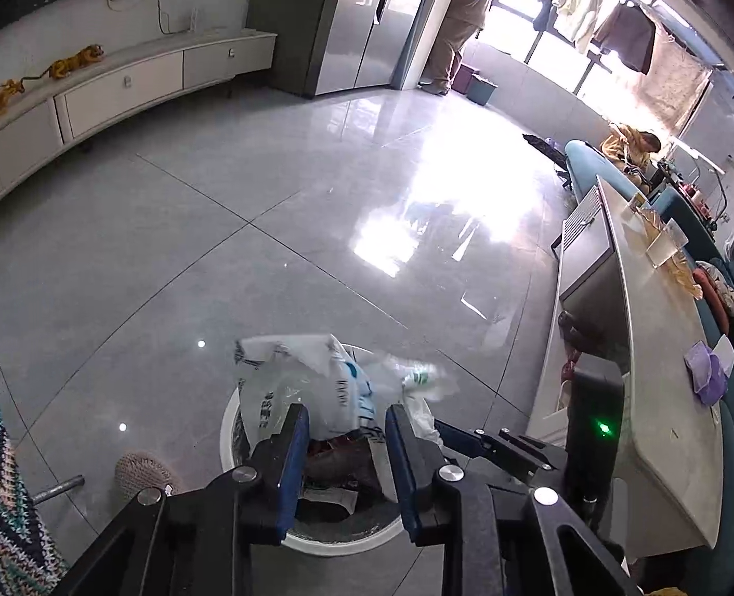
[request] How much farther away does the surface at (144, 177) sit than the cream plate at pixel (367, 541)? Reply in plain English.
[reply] I can't see the cream plate here.
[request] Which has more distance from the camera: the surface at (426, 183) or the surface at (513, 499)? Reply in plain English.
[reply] Of the pair the surface at (513, 499) and the surface at (426, 183), the one farther out is the surface at (426, 183).
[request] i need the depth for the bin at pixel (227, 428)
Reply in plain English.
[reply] The bin at pixel (227, 428) lies at roughly 289 mm from the camera.
